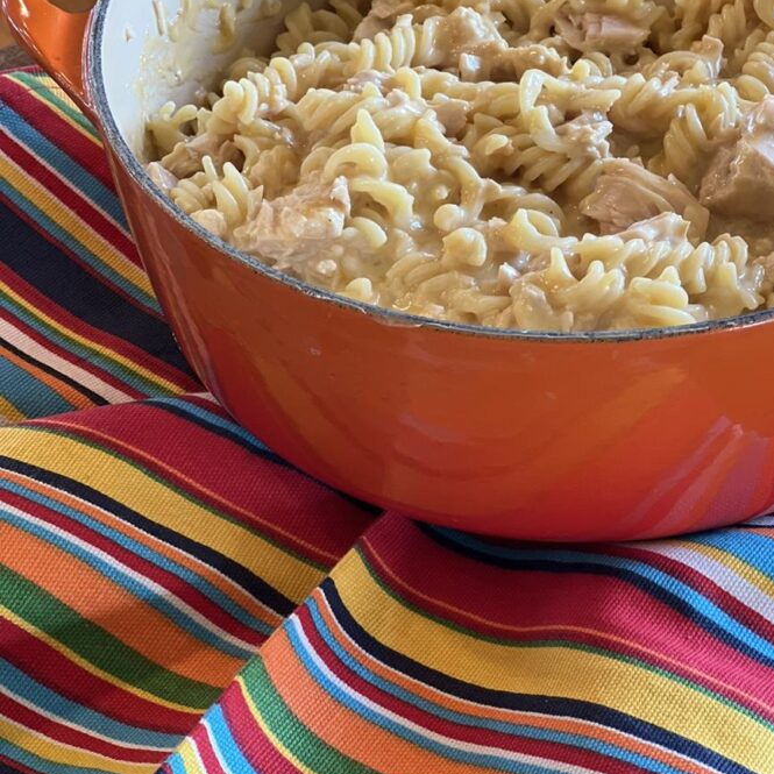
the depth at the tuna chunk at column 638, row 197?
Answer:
30.3 inches.
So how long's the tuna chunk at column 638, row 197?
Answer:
1.5 inches.
